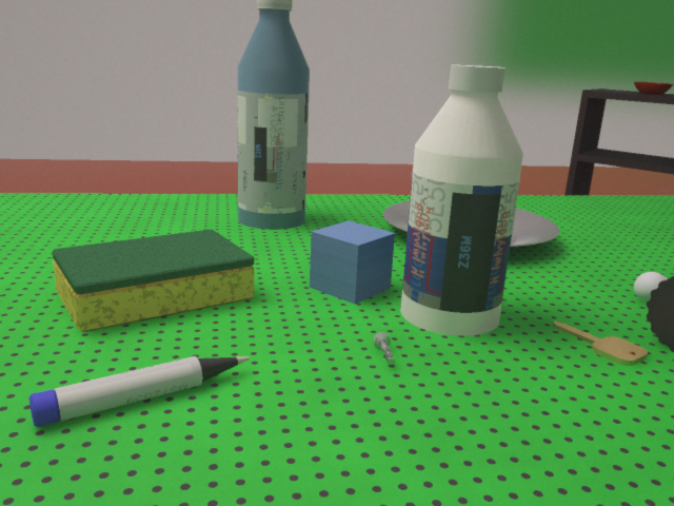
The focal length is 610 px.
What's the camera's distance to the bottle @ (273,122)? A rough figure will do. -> 21 in
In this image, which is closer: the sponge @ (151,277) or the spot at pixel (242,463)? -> The spot at pixel (242,463)
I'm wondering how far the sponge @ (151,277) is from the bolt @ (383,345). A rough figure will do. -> 6 in
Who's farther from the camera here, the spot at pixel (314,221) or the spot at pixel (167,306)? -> The spot at pixel (314,221)
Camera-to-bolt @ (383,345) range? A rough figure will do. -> 13 in
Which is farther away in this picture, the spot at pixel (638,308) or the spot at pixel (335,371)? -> The spot at pixel (638,308)
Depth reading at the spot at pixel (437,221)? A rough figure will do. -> 14 in
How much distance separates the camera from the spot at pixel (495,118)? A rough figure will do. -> 13 in
